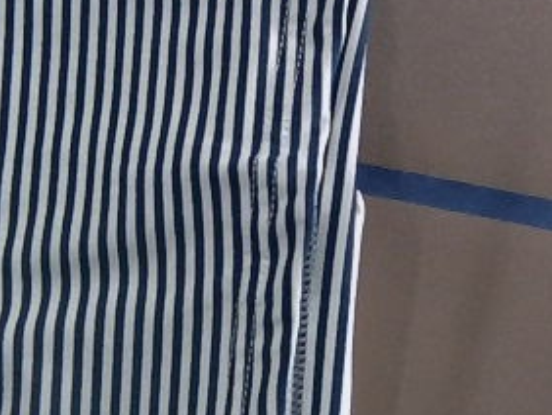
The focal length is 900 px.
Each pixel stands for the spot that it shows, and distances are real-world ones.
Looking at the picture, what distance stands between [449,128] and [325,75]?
0.044 m

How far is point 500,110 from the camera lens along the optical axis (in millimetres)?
295

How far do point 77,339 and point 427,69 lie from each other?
0.144 meters

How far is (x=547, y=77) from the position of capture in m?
0.296

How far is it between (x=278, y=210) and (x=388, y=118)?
0.048 metres

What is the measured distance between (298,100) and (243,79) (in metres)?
0.019

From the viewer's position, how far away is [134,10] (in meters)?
0.302

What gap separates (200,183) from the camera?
289 millimetres

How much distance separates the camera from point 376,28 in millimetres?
298

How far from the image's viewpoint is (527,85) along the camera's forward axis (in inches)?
11.64

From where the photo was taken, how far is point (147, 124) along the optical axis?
0.296m

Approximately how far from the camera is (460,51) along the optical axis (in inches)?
11.68

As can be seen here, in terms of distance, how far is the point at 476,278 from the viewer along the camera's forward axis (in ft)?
0.962

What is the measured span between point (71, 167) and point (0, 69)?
0.137ft

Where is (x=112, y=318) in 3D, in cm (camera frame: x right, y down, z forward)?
(-5.3, 3.6, 29.4)

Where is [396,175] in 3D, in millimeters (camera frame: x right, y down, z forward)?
(39, -11, 295)

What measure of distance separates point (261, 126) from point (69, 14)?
0.077 metres

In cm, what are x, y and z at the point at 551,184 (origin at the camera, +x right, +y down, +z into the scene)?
(8.9, -0.7, 29.4)
